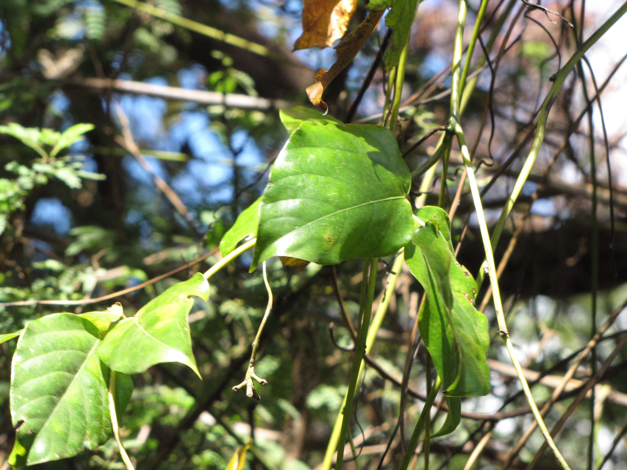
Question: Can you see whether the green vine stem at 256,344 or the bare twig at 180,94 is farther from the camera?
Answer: bare twig

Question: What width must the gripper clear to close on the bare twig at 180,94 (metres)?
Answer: 0.015

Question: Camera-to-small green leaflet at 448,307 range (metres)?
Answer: 0.241

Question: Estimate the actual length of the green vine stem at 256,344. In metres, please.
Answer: 0.060

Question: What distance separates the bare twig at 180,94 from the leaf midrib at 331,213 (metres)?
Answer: 0.556

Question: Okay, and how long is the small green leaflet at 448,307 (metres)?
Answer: 0.082

